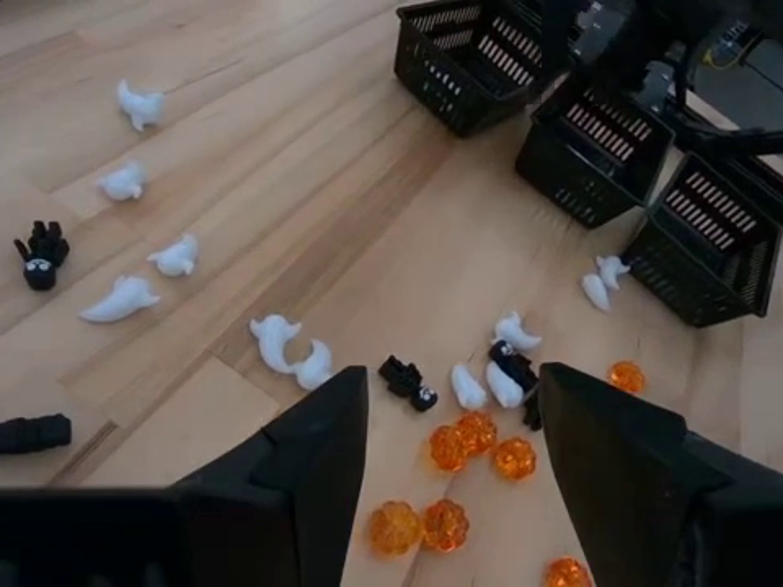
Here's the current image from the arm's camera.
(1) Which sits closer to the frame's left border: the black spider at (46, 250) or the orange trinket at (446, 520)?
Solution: The black spider
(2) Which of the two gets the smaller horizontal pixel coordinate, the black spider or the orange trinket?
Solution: The black spider
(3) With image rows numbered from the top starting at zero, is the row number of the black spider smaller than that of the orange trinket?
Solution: Yes
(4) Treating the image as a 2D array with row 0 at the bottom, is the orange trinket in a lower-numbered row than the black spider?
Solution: Yes
